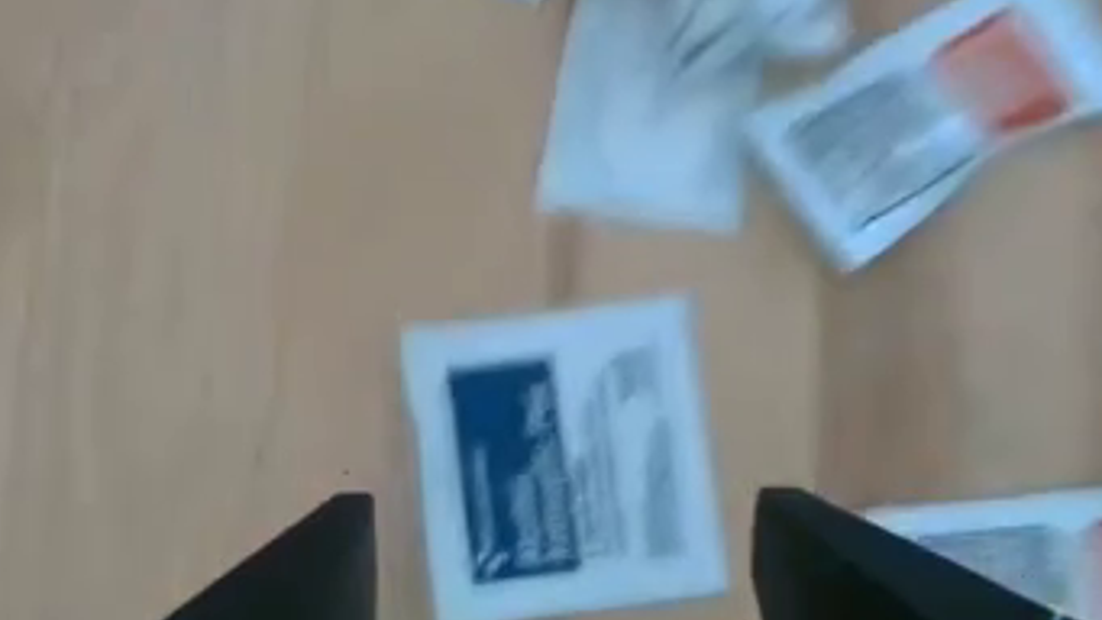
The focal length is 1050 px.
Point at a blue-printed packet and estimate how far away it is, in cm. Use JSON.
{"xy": [570, 463], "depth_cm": 17.7}
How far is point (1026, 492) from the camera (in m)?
0.172
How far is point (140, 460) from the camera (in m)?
0.181
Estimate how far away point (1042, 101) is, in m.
0.181
